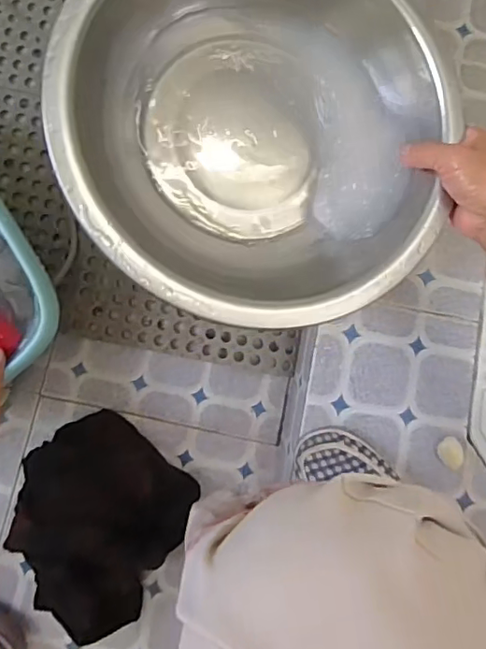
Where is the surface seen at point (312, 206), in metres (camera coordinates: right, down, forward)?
(0.065, -0.111, 0.474)

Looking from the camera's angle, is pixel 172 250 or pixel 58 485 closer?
pixel 172 250

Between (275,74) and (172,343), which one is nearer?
(275,74)

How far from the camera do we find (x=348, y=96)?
17.98 inches

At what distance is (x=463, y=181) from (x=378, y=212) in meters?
0.08

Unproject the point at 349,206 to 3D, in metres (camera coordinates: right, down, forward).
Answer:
(0.096, -0.108, 0.460)

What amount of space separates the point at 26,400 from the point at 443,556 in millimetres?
558

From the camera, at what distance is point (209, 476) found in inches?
27.65

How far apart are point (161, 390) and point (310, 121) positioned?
38.3 cm

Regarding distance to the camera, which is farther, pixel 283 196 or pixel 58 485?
pixel 58 485

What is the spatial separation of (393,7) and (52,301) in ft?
1.42

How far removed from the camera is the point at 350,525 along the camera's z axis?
223 mm

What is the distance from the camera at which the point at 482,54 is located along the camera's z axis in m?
0.57

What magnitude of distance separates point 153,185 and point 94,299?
263mm

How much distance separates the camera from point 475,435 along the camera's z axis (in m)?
0.60

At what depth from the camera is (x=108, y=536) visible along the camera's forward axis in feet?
1.97

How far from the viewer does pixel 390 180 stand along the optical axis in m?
0.45

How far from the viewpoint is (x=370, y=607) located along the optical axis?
20.8 centimetres

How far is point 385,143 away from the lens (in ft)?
1.49

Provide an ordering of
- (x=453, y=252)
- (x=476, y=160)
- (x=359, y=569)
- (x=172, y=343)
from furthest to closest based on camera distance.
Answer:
(x=172, y=343) > (x=453, y=252) > (x=476, y=160) > (x=359, y=569)

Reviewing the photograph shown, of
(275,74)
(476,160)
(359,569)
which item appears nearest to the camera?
(359,569)

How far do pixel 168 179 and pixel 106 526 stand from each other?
1.188ft

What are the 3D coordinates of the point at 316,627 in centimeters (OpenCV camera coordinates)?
(2.6, 10.0, 20.5)
